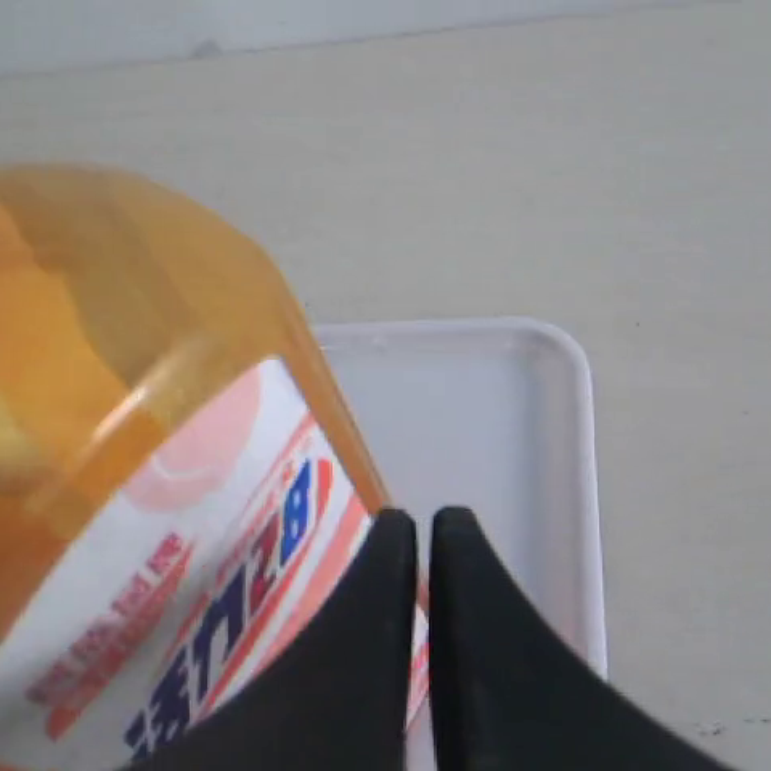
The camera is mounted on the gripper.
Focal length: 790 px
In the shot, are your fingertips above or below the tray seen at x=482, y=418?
below
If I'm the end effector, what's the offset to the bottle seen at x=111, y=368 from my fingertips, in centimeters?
4.0 left, 3.5 up and 0.7 back
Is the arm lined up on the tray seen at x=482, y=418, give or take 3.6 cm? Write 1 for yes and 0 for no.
0
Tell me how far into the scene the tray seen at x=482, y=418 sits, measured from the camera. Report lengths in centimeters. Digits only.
33.0
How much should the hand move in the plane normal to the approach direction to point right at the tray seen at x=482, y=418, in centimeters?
2.5 right and 6.9 down
